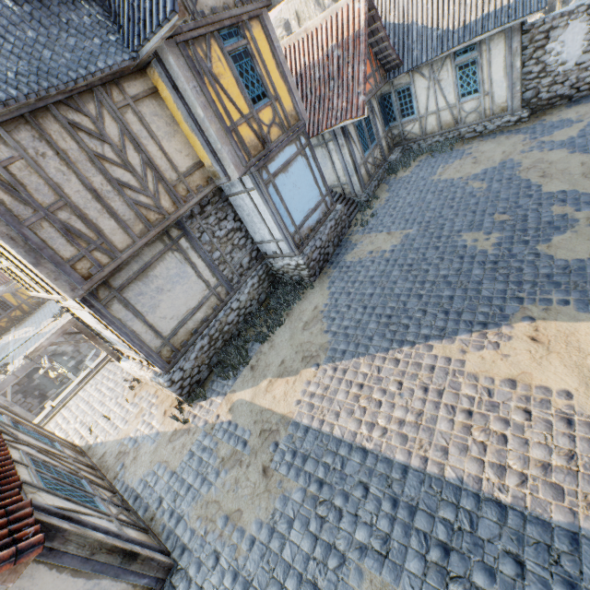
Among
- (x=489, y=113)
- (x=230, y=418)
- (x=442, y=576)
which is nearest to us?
(x=442, y=576)

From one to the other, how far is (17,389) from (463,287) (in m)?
22.3

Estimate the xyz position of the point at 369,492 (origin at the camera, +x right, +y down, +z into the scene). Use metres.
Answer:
(1.20, 3.20, 4.77)

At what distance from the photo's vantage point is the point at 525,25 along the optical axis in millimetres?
10516

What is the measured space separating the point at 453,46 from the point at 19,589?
57.6 feet

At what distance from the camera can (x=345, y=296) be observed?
866 cm

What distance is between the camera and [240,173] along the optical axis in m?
7.77

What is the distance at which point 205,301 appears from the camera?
877 centimetres

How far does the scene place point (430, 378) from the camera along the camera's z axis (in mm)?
5730

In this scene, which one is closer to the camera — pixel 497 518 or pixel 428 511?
pixel 497 518

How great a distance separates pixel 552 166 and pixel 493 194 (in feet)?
5.96

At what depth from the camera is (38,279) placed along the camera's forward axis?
6090 millimetres

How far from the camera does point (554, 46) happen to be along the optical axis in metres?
10.5

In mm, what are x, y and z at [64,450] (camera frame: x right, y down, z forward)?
(-5801, 3902, 7410)

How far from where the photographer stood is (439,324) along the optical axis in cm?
655

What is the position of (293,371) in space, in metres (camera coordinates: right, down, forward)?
(-0.03, 1.93, 7.38)

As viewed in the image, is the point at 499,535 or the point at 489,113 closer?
the point at 499,535

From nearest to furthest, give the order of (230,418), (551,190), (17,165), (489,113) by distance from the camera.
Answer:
1. (17,165)
2. (230,418)
3. (551,190)
4. (489,113)

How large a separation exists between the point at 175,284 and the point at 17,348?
1906 centimetres

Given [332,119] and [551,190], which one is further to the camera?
[332,119]

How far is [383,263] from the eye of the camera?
355 inches

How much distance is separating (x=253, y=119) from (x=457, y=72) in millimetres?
9425

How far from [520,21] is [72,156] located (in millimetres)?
14089
